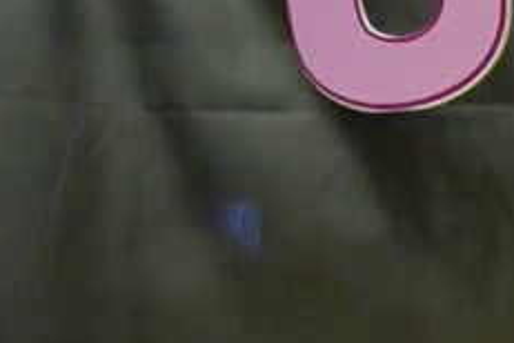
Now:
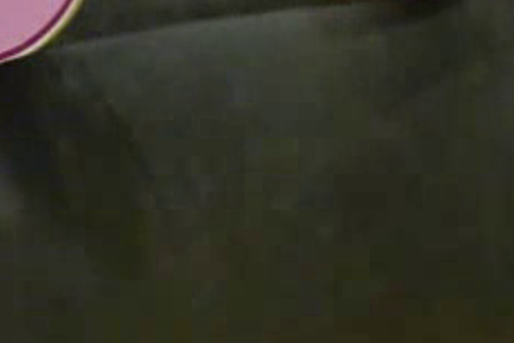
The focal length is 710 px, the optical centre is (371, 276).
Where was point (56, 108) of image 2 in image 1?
[437, 155]
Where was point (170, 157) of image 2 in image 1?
out of view
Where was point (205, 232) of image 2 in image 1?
out of view
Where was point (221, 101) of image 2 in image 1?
out of view
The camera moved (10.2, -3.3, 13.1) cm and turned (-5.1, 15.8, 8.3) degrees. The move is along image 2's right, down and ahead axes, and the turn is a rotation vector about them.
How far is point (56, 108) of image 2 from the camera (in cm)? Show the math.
Same point in image 1: (437, 155)
Lens distortion: too large to triangulate
Estimated depth ≈ 48.7 cm
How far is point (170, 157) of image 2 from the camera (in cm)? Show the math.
Same point in image 1: out of view, so can't triangulate
Estimated depth ≈ 49.5 cm
